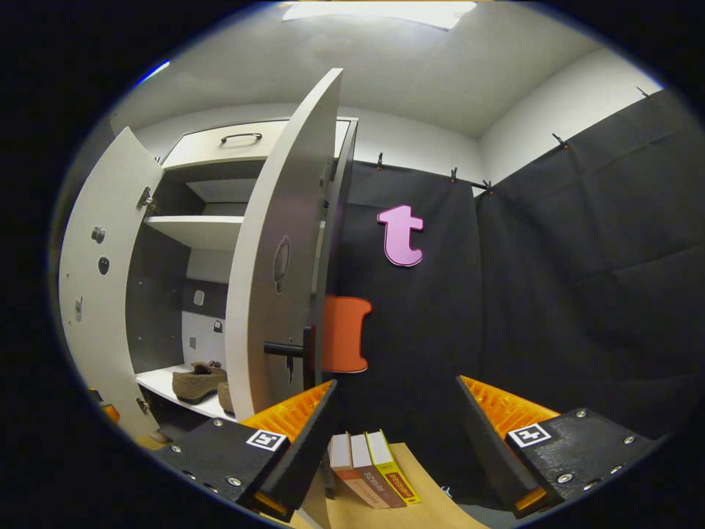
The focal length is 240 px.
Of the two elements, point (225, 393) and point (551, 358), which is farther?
point (551, 358)

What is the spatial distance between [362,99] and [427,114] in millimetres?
566

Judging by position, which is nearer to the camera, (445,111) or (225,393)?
(225,393)

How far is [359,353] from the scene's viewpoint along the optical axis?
0.748 m

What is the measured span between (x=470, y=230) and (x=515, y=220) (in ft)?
0.645

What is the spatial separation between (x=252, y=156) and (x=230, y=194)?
0.748 feet

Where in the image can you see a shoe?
(197, 381)

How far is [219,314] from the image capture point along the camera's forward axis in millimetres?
627

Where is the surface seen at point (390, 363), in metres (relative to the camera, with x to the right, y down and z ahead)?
(0.118, 0.383, 0.728)

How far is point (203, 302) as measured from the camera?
631mm

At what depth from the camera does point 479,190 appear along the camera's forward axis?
37.98 inches

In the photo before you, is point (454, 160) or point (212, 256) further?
point (454, 160)

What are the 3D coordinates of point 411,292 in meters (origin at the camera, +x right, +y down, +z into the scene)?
(0.207, 0.114, 0.802)

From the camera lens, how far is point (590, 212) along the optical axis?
0.374 m

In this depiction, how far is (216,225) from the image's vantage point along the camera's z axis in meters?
0.428

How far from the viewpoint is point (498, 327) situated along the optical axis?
2.214 ft

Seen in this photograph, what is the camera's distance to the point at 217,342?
1.989 feet

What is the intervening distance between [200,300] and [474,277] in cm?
97.3
